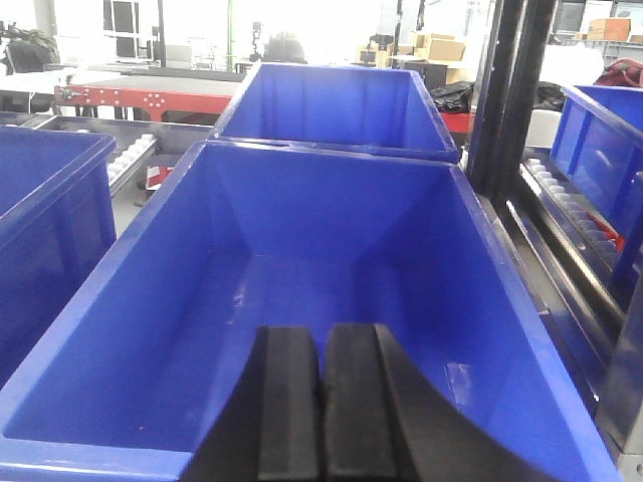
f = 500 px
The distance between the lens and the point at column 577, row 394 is 32.3 cm.
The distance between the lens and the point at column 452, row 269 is 57.5 cm.
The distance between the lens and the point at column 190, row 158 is 61.0 cm.
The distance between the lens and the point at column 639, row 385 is 41.9 cm.
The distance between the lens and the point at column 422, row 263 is 69.6 cm.
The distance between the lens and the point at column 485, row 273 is 47.0 cm.
